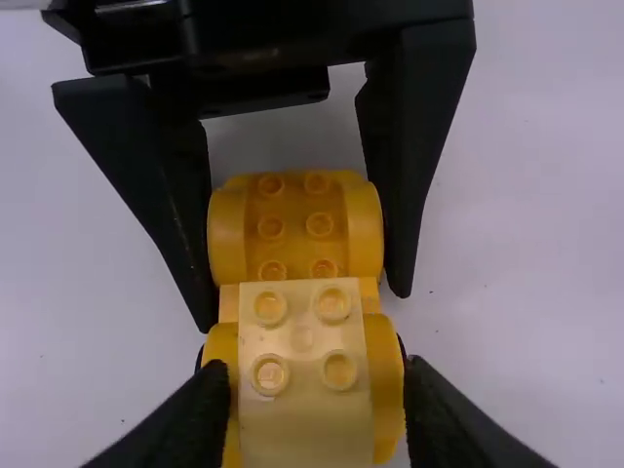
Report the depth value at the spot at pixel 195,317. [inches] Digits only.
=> 5
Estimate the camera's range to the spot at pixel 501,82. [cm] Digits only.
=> 19
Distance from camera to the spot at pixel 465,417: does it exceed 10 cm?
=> no
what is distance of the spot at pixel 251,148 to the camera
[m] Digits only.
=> 0.17
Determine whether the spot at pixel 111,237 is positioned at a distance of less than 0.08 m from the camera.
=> no
